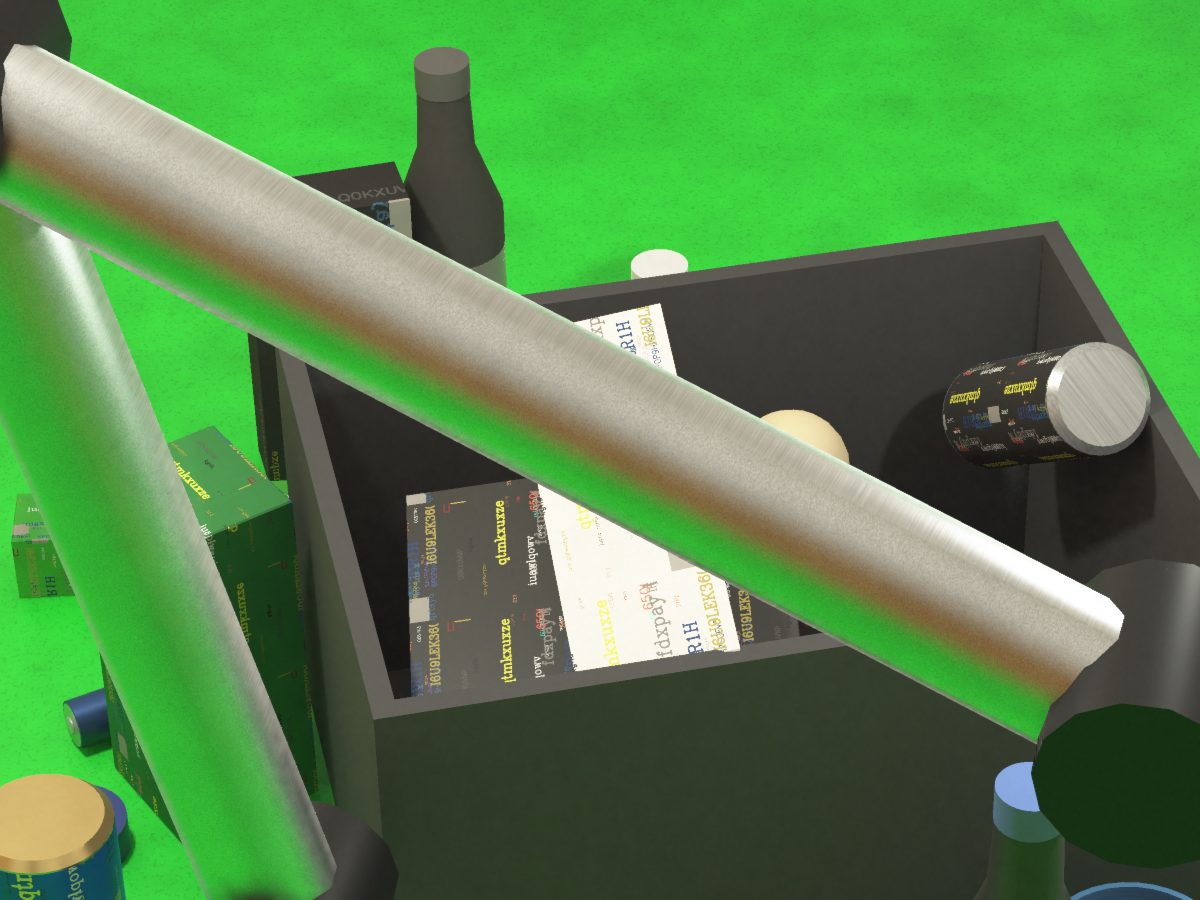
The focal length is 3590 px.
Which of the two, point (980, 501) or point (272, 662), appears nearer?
point (272, 662)

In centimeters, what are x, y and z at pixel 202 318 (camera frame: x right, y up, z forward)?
(-23.8, 7.9, 215.3)

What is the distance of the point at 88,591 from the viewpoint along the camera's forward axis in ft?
4.492

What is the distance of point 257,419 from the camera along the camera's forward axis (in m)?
2.020

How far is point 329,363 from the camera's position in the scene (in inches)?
48.92

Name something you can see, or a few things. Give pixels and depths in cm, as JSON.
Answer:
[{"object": "can", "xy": [1047, 406], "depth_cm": 166.7}]

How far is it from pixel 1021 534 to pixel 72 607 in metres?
0.511

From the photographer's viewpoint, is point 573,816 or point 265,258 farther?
point 573,816

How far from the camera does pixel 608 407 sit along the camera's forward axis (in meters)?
1.218

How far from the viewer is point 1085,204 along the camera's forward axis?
223.4cm

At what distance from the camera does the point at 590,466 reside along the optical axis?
4.004ft

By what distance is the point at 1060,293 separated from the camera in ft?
5.878

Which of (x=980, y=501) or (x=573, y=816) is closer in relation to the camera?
(x=573, y=816)

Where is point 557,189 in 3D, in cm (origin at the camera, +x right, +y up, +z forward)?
(-2.7, 16.4, 226.1)

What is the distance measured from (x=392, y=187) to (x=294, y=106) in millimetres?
434

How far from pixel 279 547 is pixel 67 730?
21.1 cm

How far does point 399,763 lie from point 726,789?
0.494 feet

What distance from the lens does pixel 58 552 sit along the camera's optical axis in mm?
1369
